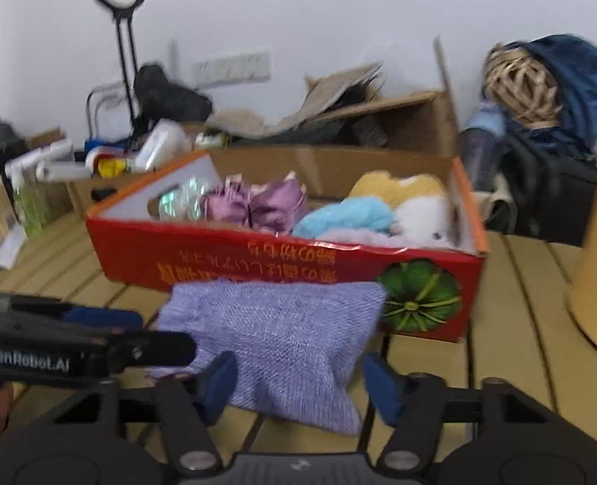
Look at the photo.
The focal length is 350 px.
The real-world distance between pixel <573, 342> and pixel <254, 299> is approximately 235 millimeters.
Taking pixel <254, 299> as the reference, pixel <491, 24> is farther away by 450 millimeters.
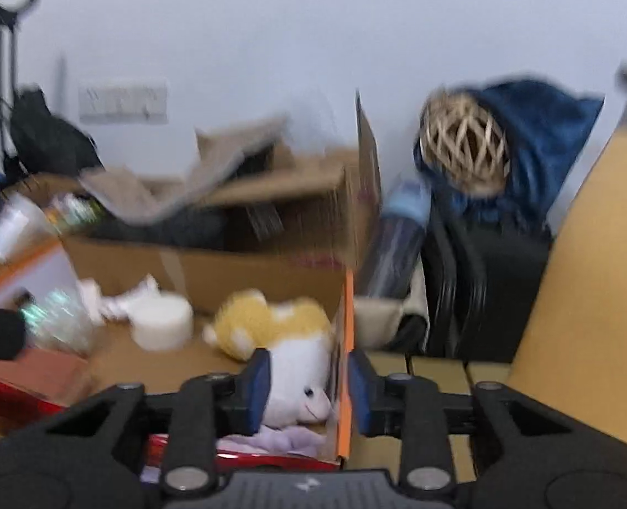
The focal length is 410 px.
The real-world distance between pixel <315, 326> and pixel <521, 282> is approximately 378 millimeters.
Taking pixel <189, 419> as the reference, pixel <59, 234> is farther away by 356 millimeters.
